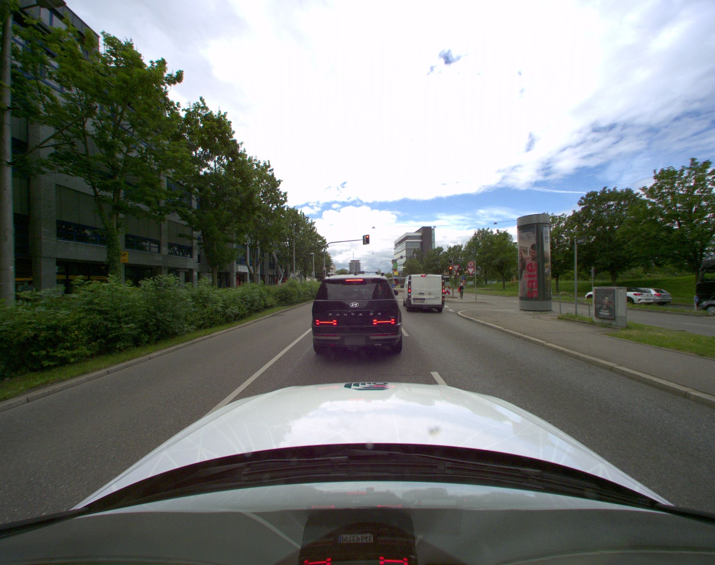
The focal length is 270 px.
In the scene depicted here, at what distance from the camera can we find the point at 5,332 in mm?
4201

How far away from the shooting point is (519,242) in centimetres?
1400

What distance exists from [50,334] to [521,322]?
11.8 metres

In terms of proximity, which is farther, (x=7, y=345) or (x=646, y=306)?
(x=646, y=306)

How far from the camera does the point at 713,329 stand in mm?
12560

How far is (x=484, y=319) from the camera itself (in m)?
10.1

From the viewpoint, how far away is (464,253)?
2258 inches

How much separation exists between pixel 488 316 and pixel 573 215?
31894 mm

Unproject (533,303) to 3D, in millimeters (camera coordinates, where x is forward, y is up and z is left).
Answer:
(13367, -1104, -8515)

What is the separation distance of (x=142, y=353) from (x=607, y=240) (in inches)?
1742

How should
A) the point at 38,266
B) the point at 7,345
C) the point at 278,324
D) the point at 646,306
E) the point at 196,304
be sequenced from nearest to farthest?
the point at 7,345, the point at 196,304, the point at 278,324, the point at 38,266, the point at 646,306

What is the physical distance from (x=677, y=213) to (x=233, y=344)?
31806mm

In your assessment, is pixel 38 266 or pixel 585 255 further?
pixel 585 255

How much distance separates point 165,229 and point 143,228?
203 cm

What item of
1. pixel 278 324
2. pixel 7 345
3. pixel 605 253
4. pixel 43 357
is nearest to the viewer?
pixel 7 345

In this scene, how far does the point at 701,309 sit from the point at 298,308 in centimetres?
2489

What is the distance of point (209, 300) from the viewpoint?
33.4ft

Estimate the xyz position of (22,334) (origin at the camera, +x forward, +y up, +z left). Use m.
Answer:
(4.46, -0.88, 5.66)

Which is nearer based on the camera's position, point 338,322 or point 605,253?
point 338,322

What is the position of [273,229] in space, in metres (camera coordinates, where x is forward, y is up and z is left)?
(26.46, 5.05, 8.81)

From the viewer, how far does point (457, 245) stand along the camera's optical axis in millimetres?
59692

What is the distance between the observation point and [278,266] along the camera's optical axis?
42.9m

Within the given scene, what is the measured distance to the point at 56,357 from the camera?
198 inches
